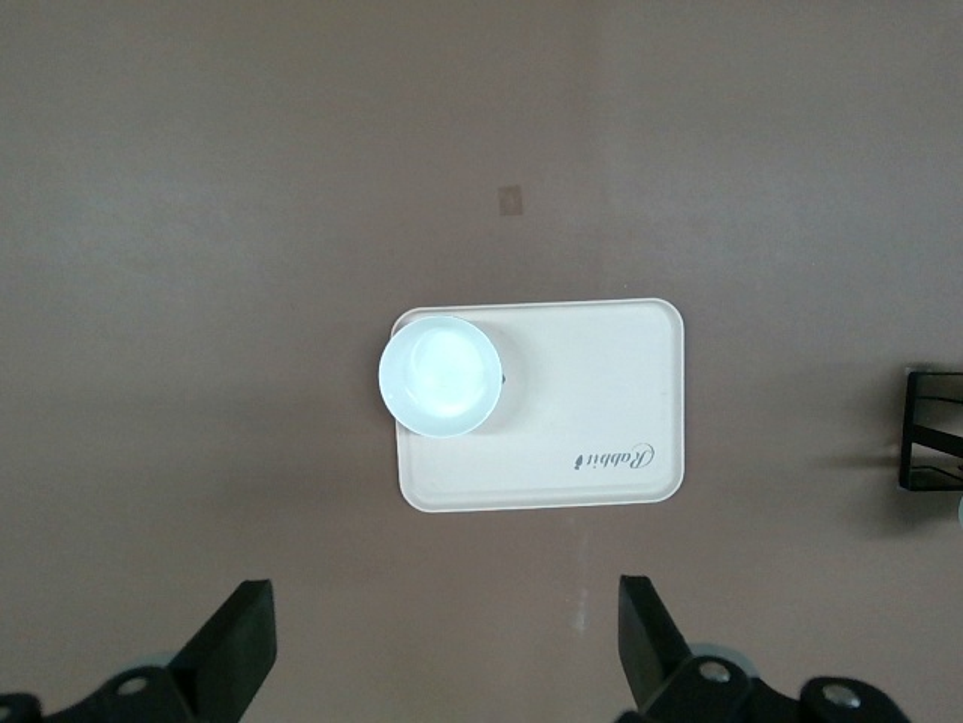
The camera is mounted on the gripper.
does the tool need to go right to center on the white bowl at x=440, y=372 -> Nope
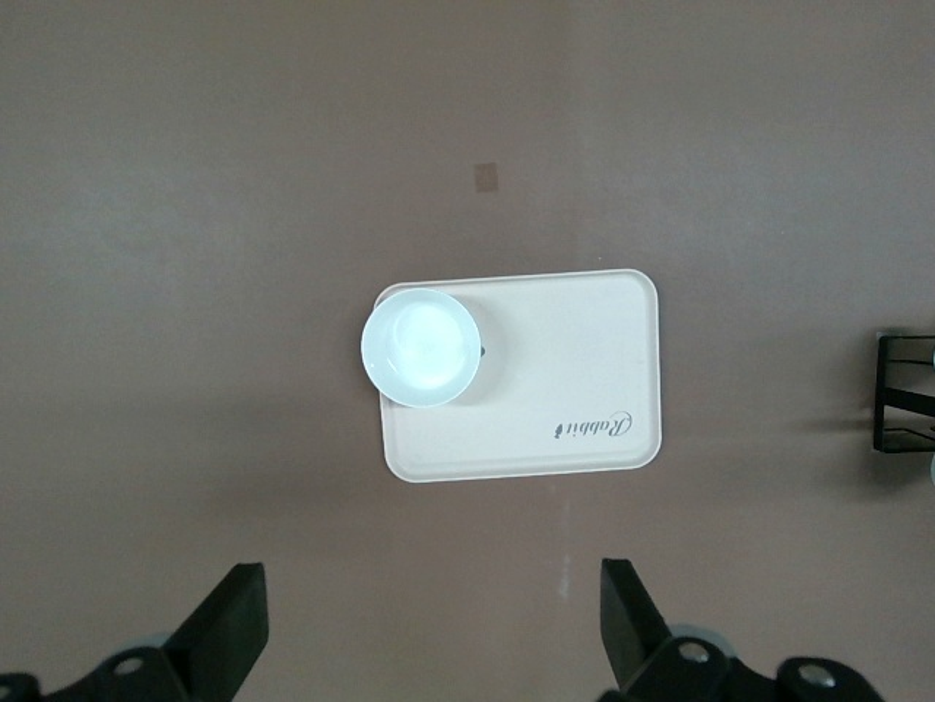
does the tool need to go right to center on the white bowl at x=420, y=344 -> Nope
